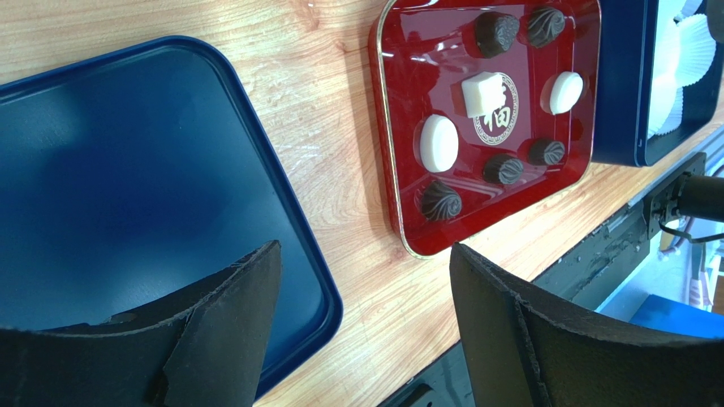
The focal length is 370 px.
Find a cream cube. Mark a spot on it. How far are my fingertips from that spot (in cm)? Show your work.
Where the fingertips would meet: at (365, 254), depth ≈ 14.9 cm
Cream cube: at (482, 91), depth ≈ 25.5 cm
Ahead = object depth - fingertip depth = 25.5 - 14.9 = 10.6 cm
Right of the fingertips ≈ 8.1 cm
Down from the fingertips ≈ -10.0 cm
Total distance = √(ahead² + right² + down²) = √(10.6² + 8.1² + (-10.0)²) = 16.7 cm
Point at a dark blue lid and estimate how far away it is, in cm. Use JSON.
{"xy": [127, 170], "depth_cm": 16.2}
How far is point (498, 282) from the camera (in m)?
0.098
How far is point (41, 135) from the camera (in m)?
0.143
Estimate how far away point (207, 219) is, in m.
0.185
